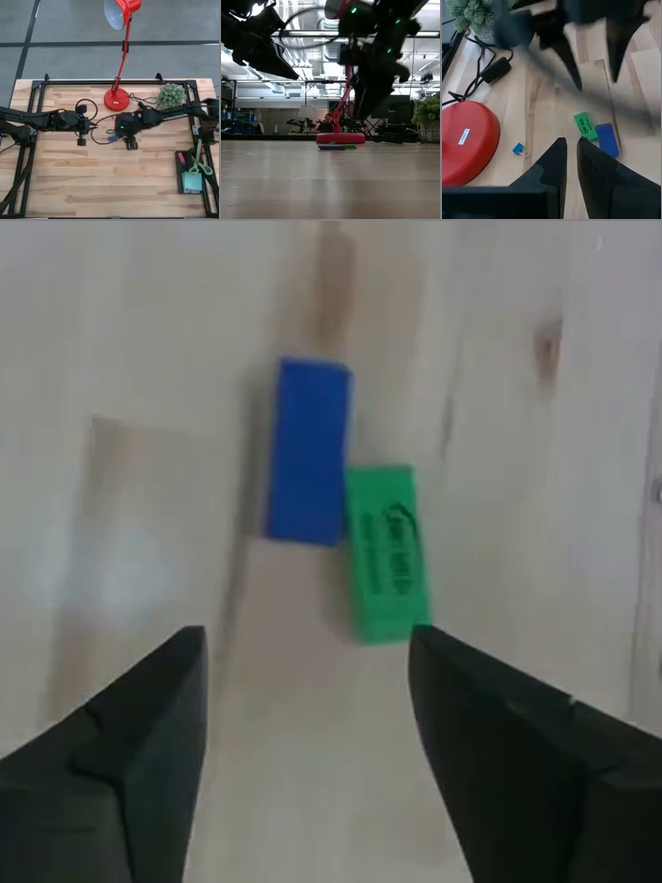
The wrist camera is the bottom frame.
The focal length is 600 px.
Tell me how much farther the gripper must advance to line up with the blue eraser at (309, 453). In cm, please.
6.7cm.

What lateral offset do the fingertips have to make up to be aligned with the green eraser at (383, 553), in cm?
Best guess: 2.2cm to the right.

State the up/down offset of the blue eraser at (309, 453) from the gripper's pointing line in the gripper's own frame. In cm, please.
2.2cm up in the tool frame.

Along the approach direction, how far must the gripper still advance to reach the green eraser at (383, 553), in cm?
Around 5.8cm to go.

